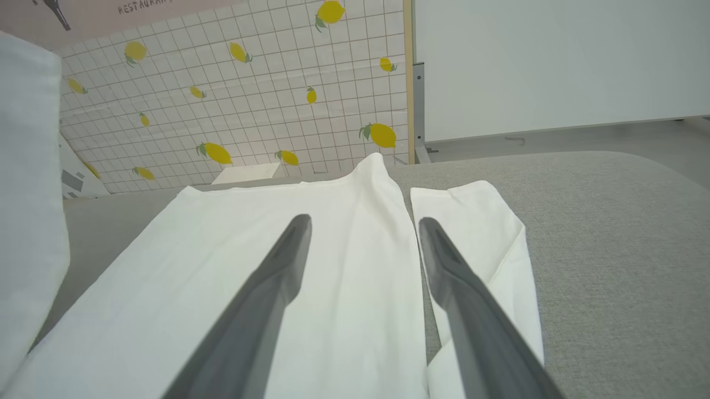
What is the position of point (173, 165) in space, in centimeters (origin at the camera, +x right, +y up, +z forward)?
(-69.5, 12.5, 103.1)

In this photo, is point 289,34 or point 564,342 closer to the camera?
point 564,342

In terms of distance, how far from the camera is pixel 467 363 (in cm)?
6.6

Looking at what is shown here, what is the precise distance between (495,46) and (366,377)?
3.332ft

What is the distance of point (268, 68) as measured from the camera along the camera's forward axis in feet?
2.630

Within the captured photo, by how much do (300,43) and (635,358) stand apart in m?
0.863

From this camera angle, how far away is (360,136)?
0.909 meters

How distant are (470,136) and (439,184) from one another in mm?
797

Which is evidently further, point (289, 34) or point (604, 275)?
point (289, 34)

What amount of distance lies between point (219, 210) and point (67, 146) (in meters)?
1.113

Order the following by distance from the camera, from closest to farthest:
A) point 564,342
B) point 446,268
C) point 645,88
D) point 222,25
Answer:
point 446,268
point 564,342
point 222,25
point 645,88

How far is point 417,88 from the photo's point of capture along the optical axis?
94.3cm

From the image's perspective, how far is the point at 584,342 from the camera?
0.186m

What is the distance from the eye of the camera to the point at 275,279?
0.256ft

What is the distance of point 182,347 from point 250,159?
2.772ft

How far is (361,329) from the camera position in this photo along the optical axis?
0.705ft

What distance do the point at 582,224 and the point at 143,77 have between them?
112.8 cm

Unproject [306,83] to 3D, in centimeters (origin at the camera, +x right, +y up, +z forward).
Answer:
(-14.8, 34.3, 82.0)

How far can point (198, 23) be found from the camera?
738 millimetres

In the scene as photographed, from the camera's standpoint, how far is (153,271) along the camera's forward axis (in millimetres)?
298

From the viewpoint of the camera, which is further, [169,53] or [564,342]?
[169,53]

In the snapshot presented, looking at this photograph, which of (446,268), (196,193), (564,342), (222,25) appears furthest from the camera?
(222,25)

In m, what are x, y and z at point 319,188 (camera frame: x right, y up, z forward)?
(-0.052, 0.014, 0.395)
